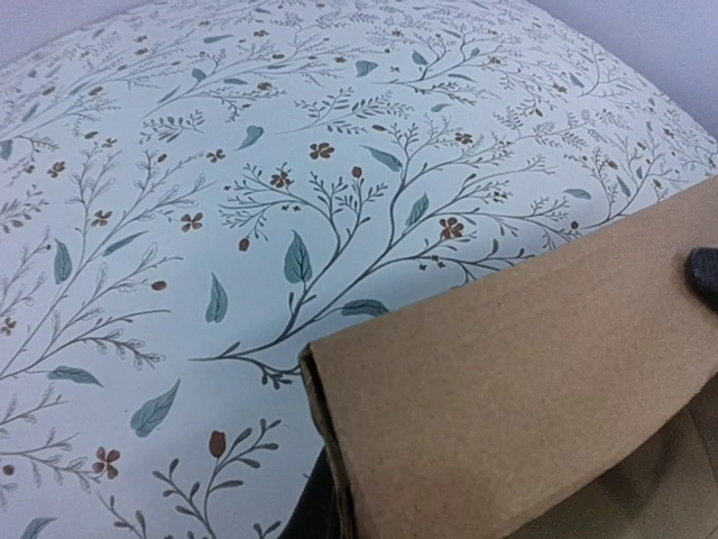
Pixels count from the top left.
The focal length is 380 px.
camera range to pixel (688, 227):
8.3 cm.
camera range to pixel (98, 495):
11.9 cm.
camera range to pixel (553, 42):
41.7 cm.
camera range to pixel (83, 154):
22.6 cm.
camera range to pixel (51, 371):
14.5 cm.
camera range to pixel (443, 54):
33.7 cm.
